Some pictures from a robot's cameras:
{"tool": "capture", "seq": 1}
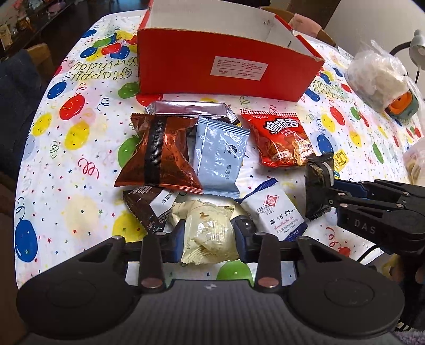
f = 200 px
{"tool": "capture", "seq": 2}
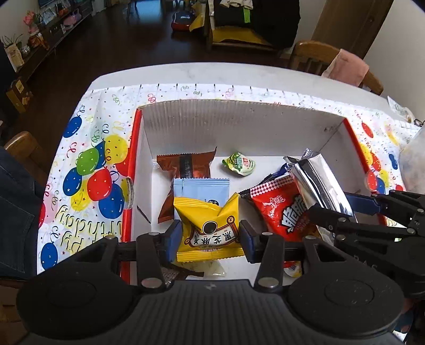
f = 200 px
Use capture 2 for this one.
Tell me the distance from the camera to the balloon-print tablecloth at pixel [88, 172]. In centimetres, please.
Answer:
roughly 27.0 cm
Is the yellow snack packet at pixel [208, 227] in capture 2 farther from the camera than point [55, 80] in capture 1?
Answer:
no
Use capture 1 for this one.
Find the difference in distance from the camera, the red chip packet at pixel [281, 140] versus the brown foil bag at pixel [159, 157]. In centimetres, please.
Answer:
roughly 5.8 cm
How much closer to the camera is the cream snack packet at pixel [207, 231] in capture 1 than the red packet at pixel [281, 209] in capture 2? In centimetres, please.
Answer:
7.5 cm
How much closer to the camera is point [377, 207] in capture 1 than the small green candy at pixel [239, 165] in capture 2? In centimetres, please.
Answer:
16.1 cm
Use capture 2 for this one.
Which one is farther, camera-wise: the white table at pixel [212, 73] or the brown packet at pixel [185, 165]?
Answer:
the white table
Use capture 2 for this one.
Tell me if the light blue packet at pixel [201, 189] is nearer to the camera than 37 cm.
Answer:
yes
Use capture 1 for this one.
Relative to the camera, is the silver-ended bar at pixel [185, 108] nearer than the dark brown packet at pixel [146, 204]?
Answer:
no
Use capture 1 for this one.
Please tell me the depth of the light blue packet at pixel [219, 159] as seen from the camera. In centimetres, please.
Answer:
roughly 21.5 cm
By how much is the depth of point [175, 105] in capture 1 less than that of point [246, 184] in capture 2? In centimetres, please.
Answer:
3.9 cm
